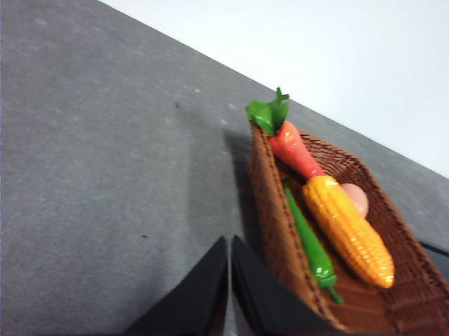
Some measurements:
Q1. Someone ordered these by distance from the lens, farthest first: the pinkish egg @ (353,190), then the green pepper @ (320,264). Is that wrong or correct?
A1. correct

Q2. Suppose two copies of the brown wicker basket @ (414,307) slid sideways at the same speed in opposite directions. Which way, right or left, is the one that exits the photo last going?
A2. left

